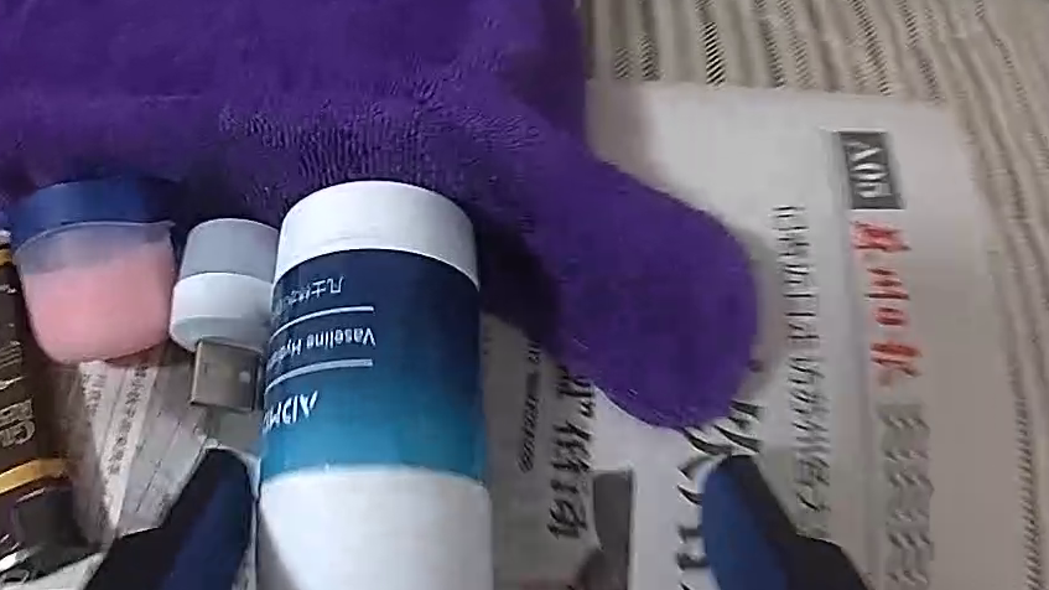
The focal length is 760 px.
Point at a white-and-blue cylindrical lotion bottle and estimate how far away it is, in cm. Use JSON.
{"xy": [382, 415], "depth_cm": 10.4}
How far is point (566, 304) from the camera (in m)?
0.134
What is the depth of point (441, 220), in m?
0.124
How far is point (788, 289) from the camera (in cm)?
14.3
